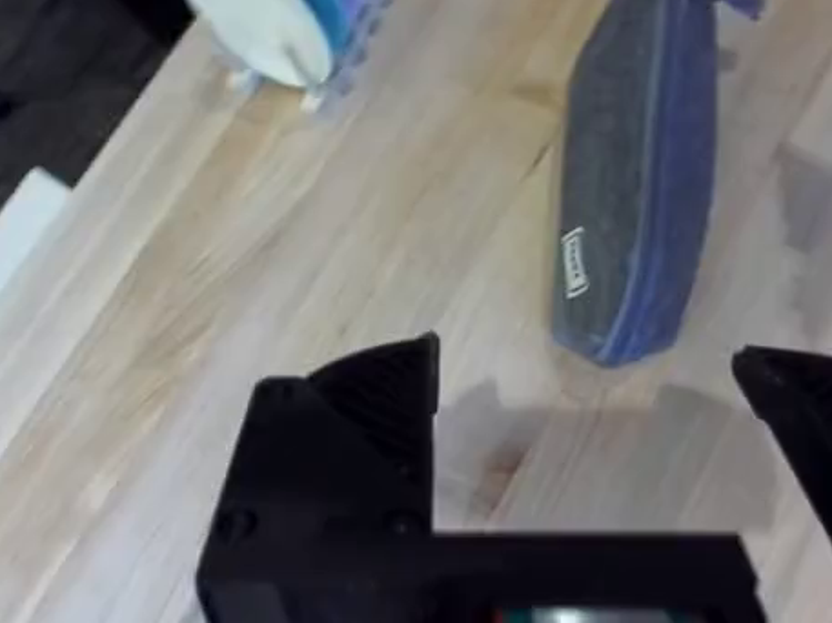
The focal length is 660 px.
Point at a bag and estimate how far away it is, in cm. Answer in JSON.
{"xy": [636, 168], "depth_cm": 33.4}
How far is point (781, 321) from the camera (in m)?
0.39
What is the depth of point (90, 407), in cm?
46.4
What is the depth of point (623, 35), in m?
0.38
